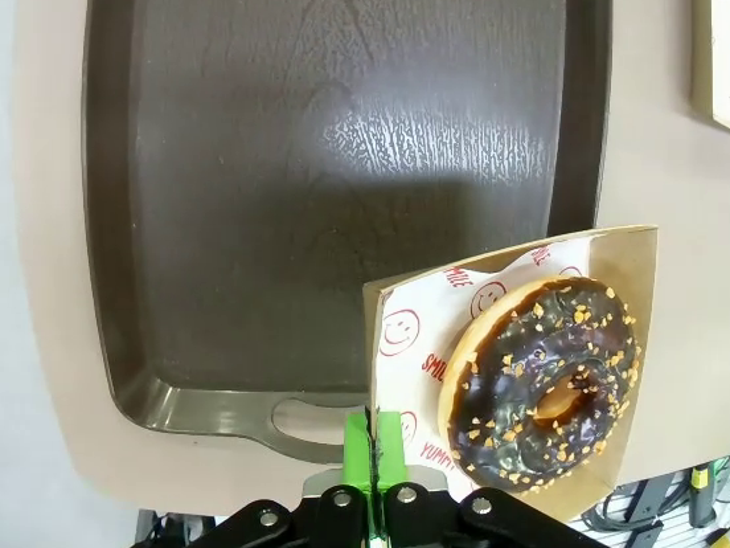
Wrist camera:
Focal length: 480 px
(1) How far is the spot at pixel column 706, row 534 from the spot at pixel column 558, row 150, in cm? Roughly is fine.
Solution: 92 centimetres
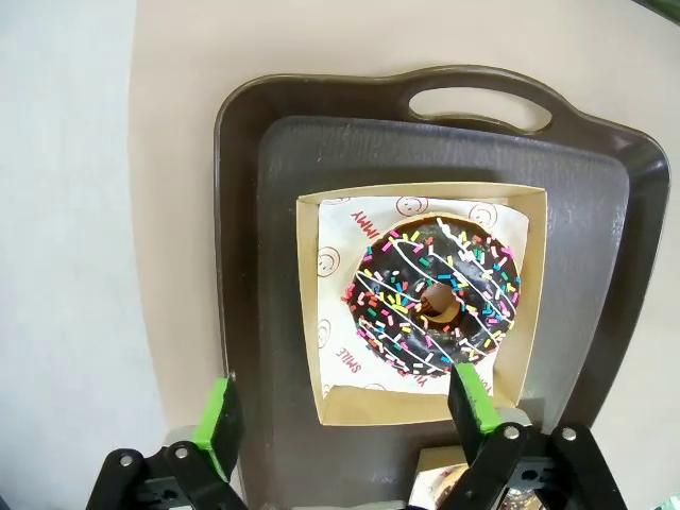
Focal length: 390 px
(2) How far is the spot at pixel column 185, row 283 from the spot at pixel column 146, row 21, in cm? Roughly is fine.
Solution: 17 centimetres
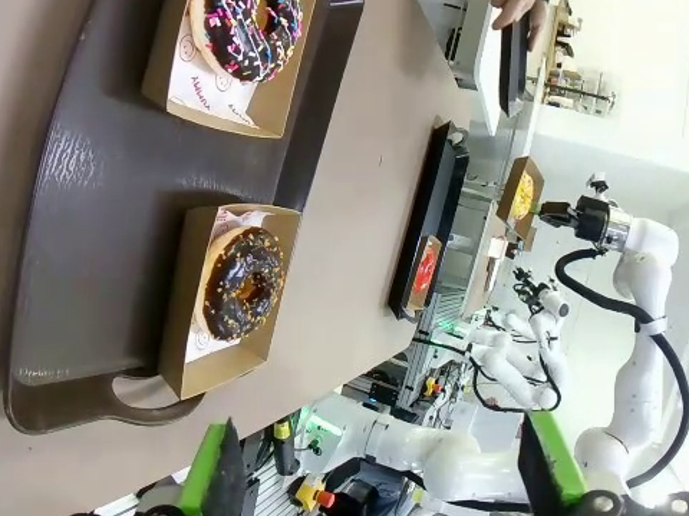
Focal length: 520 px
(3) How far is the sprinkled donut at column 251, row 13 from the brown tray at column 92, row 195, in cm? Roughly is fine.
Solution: 15 centimetres
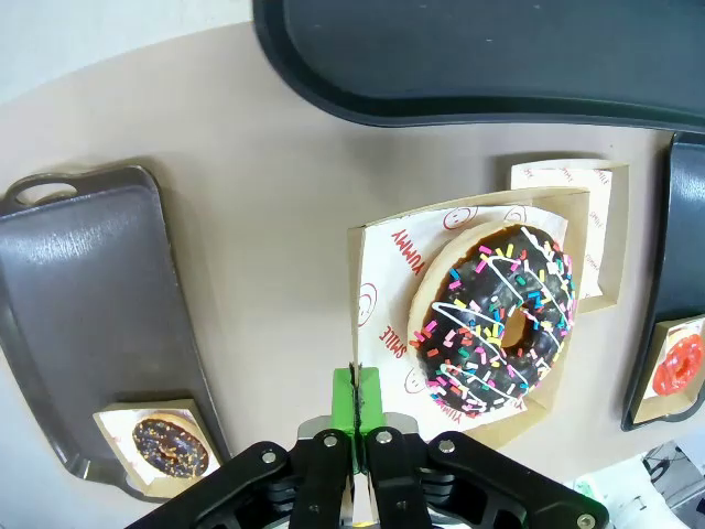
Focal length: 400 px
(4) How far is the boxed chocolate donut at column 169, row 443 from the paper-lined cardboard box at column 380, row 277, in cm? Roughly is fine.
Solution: 35 centimetres
